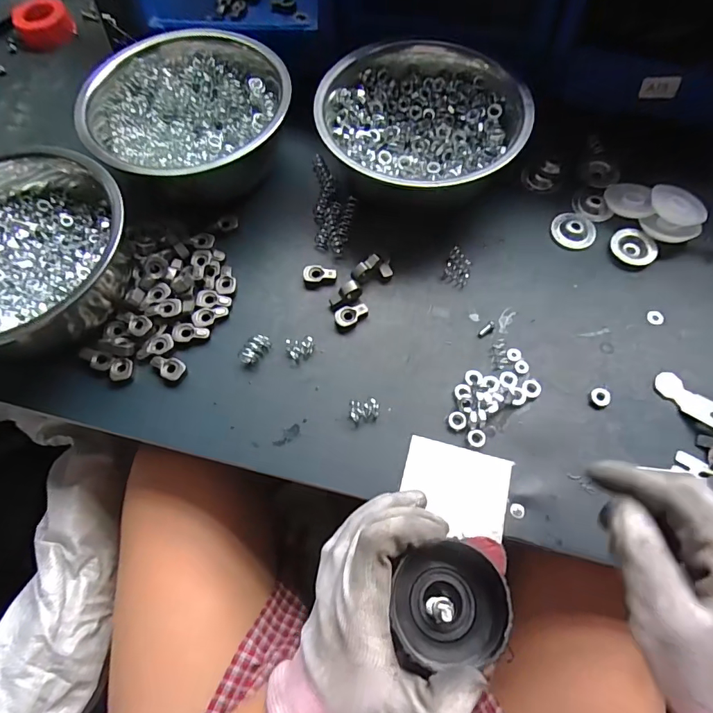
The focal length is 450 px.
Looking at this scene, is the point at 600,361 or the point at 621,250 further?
the point at 621,250

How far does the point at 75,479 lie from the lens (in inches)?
16.72

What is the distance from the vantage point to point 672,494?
217 mm

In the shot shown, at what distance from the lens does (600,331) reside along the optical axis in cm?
37.3

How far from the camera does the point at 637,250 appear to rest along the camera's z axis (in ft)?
1.317

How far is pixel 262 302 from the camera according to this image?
0.388 metres

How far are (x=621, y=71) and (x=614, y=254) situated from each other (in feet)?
0.563

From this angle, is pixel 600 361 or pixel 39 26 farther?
pixel 39 26

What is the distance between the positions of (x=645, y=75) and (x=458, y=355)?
315mm

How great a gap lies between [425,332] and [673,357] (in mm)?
199

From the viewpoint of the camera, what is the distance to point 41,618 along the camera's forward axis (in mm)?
372

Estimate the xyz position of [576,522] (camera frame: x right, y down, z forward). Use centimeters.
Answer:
(15.2, 11.5, 31.0)

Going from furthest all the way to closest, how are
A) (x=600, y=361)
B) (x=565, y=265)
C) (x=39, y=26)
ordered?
(x=39, y=26) > (x=565, y=265) > (x=600, y=361)

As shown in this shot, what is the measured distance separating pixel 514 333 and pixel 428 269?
0.093 metres

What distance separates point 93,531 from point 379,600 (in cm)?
31.9

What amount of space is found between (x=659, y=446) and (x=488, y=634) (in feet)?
0.626

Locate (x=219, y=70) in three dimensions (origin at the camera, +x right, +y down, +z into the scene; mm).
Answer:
(-132, -276, 434)

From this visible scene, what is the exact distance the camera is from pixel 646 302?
15.07 inches

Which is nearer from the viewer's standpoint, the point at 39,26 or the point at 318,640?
the point at 318,640

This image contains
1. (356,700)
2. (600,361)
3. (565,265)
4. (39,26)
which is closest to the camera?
(356,700)

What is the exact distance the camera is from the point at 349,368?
367 mm

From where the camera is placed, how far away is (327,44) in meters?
0.414

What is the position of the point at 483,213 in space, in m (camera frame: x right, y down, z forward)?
(0.118, -0.132, 0.418)
